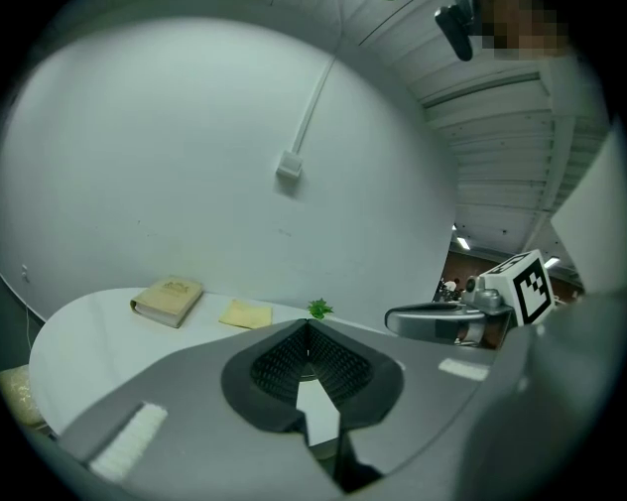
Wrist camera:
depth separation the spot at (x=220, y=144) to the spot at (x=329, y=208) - 25 cm
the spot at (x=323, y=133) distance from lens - 59 cm
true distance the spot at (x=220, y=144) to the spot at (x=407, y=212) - 114 cm
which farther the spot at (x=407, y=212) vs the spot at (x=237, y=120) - The spot at (x=407, y=212)
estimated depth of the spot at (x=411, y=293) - 121 cm
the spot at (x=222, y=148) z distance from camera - 44 cm
